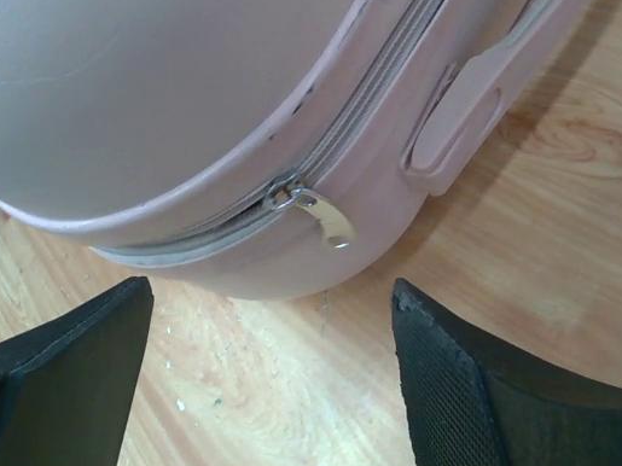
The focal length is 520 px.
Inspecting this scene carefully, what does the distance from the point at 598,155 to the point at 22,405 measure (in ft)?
0.79

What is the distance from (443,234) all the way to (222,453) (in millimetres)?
158

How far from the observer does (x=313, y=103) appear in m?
0.14

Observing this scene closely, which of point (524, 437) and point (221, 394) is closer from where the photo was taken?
point (524, 437)

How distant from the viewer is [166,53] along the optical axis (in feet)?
0.37

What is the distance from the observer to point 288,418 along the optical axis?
259mm

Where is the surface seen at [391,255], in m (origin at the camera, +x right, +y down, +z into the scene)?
(0.040, 0.011, 0.265)

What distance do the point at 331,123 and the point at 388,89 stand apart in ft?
0.07

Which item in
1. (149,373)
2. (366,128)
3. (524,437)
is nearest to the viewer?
(524,437)

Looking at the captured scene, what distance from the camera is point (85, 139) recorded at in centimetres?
12.5

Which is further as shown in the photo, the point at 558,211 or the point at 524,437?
the point at 558,211

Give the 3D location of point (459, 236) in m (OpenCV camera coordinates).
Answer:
(0.071, 0.001, 0.252)

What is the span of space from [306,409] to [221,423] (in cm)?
5.0

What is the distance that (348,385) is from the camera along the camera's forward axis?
251 mm

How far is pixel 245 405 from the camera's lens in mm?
272

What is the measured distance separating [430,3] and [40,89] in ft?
0.35

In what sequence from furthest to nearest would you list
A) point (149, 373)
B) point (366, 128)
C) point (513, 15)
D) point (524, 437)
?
point (149, 373) → point (513, 15) → point (366, 128) → point (524, 437)

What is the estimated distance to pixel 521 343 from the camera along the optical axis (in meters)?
0.22

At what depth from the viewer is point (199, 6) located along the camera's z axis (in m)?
0.11

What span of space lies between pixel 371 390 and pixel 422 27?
16.3 centimetres

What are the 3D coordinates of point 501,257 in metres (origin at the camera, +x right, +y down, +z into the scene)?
(0.086, 0.011, 0.240)

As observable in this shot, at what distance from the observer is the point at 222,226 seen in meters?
0.16

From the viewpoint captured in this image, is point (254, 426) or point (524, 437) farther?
point (254, 426)
